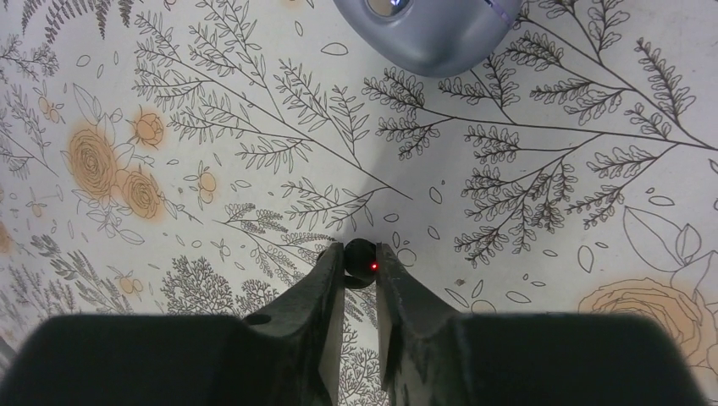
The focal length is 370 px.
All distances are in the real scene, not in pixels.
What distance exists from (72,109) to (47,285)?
0.144 meters

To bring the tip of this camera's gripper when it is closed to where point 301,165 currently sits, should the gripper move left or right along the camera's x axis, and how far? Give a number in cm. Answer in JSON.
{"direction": "left", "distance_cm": 2.6}

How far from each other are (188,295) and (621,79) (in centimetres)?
22.5

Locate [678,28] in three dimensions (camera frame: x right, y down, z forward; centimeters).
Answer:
(9.0, -5.1, 10.4)

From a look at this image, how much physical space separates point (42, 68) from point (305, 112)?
0.177 meters

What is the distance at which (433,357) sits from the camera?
1.72 inches

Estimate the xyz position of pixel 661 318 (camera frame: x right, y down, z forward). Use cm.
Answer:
(10.1, 3.8, 12.3)

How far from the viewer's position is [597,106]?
0.378ft

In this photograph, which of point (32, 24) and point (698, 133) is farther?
point (32, 24)

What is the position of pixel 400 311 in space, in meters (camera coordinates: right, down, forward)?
(0.008, 0.023, 0.079)

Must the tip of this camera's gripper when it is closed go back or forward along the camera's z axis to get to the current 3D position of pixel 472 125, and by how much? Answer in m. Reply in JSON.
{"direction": "back", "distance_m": 0.019}

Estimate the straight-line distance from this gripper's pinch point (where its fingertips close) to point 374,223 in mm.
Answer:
14

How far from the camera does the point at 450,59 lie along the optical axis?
0.110m

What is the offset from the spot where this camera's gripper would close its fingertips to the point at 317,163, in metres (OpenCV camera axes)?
(-0.018, -0.037, 0.009)

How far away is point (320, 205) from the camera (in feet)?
0.534

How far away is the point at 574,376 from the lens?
3.0 centimetres

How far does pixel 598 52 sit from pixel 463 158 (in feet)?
0.170

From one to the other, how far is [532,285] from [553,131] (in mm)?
56

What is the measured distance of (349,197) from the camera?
15.6 cm

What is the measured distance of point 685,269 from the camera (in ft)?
0.383

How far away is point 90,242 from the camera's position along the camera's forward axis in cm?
23.5

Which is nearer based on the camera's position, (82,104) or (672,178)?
(672,178)

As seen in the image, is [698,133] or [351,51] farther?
[351,51]

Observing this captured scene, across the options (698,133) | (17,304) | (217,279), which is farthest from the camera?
(17,304)

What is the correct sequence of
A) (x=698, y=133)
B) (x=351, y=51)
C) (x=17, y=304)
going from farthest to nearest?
(x=17, y=304), (x=351, y=51), (x=698, y=133)

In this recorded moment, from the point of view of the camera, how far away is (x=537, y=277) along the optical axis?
0.135 metres

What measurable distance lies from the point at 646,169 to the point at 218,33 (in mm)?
173
